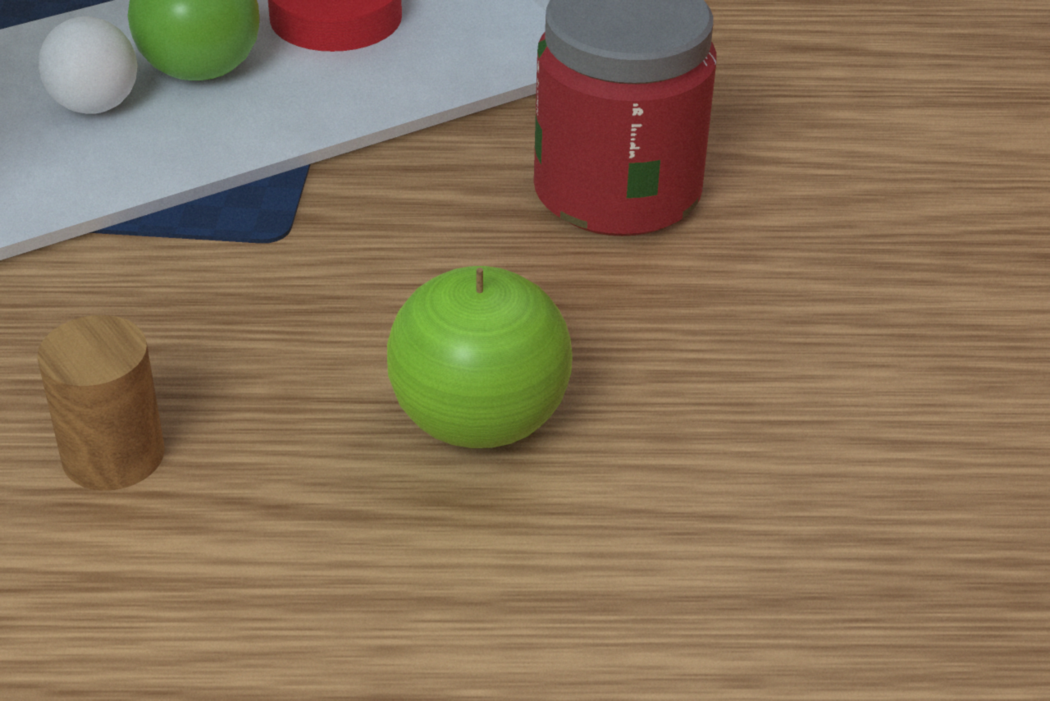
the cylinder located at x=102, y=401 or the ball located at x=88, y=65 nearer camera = The cylinder
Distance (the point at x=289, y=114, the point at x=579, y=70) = 173 millimetres
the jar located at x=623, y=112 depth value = 711 millimetres
